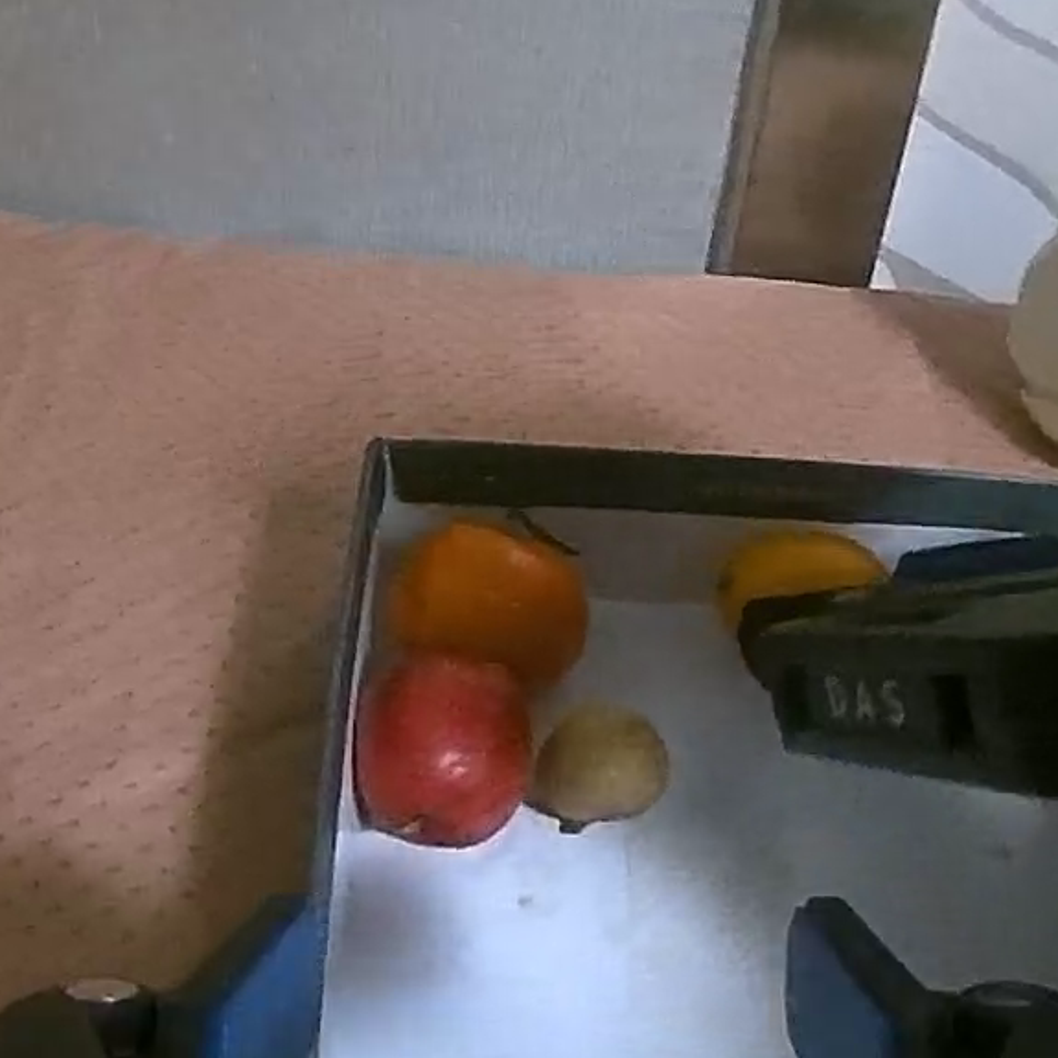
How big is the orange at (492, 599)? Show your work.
Real size ≈ 3.8 cm
Edges: (398, 570), (586, 628)
Apparent size = sqrt((586 - 398)^2 + (628 - 570)^2) = 197 px
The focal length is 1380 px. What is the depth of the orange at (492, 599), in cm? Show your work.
Depth = focal length * real size / apparent size = 1380 * 3.8 / 197 = 26.6 cm
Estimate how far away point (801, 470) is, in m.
0.280
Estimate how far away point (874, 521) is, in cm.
28.9
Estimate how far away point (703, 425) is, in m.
0.354
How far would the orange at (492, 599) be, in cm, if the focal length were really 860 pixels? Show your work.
Depth = focal length * real size / apparent size = 860 * 3.8 / 197 = 16.6 cm
